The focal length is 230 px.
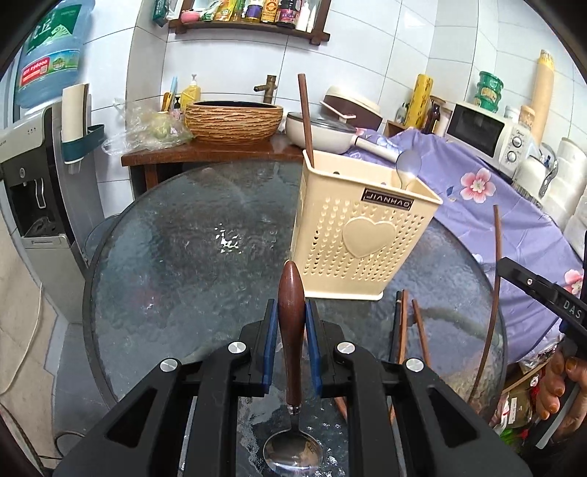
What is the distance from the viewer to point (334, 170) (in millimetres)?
234

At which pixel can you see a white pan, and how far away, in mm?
(323,134), 715 mm

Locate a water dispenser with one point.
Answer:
[33, 176]

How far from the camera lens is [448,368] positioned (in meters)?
0.207

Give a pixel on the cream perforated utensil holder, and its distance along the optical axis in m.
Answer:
[361,239], 0.214 m

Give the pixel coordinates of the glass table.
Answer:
(176, 279)

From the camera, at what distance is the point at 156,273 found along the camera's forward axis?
25.2 cm

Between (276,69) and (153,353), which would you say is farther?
(276,69)

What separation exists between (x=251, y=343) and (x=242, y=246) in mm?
250

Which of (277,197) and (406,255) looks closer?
(406,255)

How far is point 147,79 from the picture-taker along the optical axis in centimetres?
58.1

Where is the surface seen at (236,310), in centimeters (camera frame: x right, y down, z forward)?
(-6.3, 7.1, 23.9)

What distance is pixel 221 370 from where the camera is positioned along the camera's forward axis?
6.6cm

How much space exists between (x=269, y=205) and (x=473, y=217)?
0.743 m

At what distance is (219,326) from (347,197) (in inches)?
7.08

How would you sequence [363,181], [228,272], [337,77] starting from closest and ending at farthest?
1. [363,181]
2. [228,272]
3. [337,77]

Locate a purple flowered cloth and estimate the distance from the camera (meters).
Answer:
(477, 191), 0.639 meters

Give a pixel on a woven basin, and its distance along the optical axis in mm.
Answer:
[233,119], 626 mm

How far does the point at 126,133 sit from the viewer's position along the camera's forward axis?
1.769 ft

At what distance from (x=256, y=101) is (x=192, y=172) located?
699mm

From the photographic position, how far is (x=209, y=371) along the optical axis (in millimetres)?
65

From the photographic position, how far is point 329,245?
220mm

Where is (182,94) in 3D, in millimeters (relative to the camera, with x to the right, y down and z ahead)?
(-507, -704, 766)
